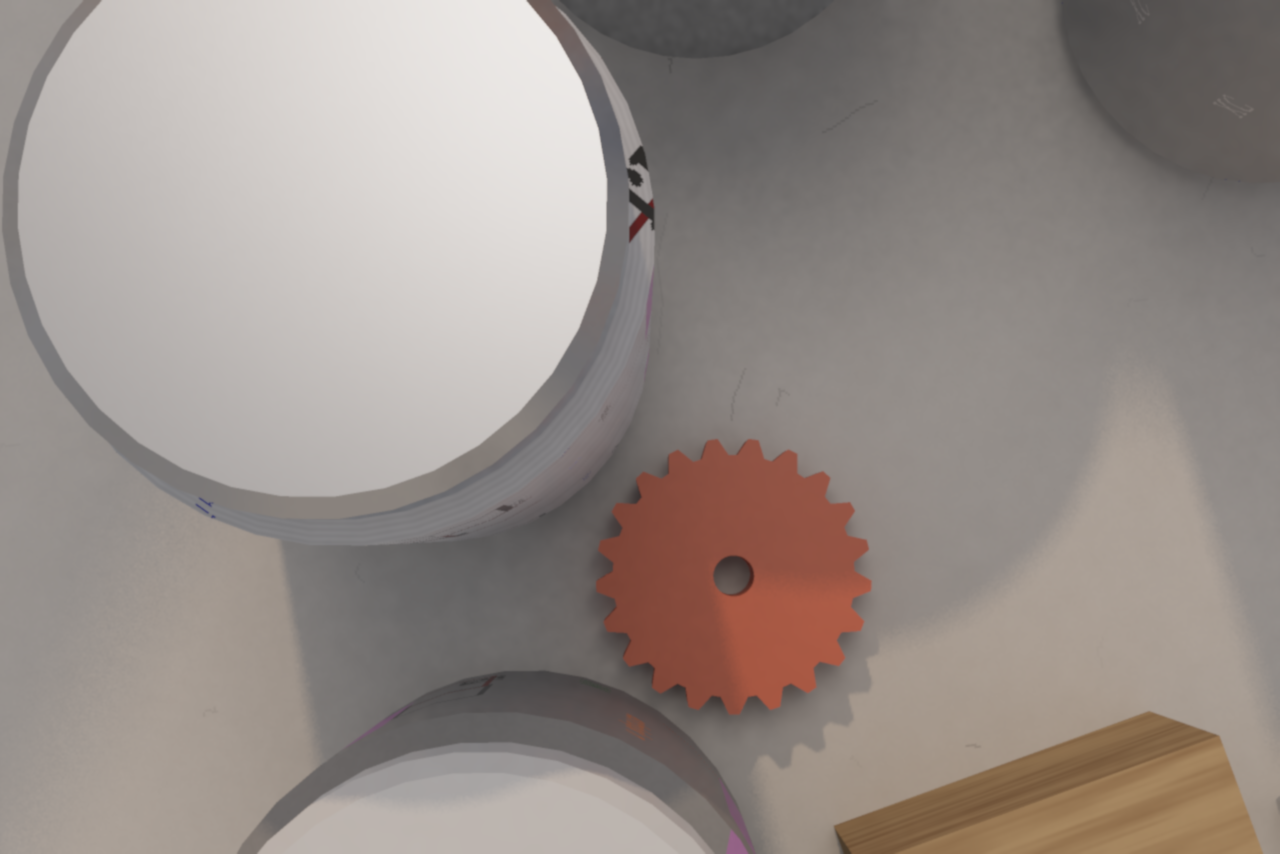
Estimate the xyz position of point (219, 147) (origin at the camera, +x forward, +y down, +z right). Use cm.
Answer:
(20.0, -2.5, -3.8)

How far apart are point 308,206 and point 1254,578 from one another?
0.193 meters

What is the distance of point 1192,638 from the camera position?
0.339m

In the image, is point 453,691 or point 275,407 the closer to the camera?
point 275,407

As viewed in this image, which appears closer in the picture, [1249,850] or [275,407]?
[275,407]

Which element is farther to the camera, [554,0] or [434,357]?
[554,0]

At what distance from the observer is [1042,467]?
1.118 ft

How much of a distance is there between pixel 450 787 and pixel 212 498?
0.051 metres

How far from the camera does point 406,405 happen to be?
198mm

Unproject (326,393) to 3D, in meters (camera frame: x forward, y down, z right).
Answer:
(0.199, -0.003, -0.028)

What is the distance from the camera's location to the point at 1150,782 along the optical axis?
0.298m

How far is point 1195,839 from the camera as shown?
0.297 metres

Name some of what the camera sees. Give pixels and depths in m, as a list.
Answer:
- jar (337, 257): 0.199 m

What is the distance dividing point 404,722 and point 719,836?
0.040m

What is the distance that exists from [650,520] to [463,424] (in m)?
0.131

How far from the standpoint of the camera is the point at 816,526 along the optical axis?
327 millimetres

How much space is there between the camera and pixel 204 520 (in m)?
0.340

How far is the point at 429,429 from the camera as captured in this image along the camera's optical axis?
0.651ft
